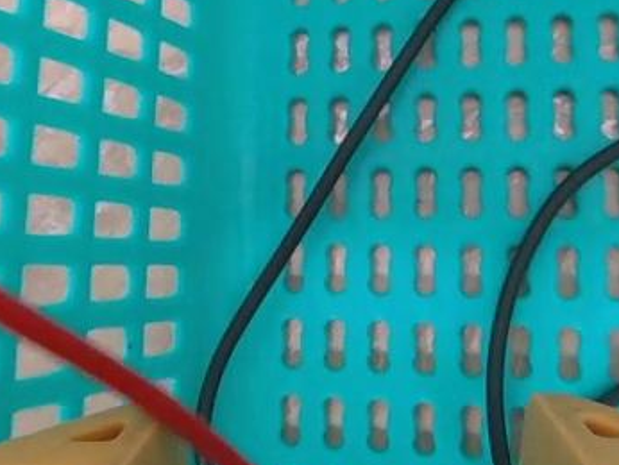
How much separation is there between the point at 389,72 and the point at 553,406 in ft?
0.24

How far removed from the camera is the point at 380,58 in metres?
0.14

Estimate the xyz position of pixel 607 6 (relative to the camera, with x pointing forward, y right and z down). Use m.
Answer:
(0.130, 0.058, -0.044)

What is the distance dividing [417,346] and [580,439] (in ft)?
0.20

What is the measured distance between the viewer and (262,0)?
0.487 feet

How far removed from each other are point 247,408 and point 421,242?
0.159 ft

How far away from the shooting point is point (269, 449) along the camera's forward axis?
14.5 centimetres

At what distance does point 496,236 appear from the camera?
135 millimetres

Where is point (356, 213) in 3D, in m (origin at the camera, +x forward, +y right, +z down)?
(0.143, 0.010, -0.004)

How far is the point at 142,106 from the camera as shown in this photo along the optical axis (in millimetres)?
128

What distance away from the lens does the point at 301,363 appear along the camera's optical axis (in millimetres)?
145

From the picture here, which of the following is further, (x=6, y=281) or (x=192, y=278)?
(x=192, y=278)

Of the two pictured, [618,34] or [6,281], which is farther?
[618,34]

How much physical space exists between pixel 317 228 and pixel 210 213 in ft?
0.07

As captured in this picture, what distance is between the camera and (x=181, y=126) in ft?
0.46

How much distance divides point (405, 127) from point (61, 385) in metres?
0.08

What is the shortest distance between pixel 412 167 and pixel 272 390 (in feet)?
0.17

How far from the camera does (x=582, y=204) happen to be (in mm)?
131

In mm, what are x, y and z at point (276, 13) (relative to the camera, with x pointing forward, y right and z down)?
(148, -7, -47)

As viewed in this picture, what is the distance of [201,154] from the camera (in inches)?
5.62

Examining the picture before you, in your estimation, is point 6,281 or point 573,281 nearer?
point 6,281
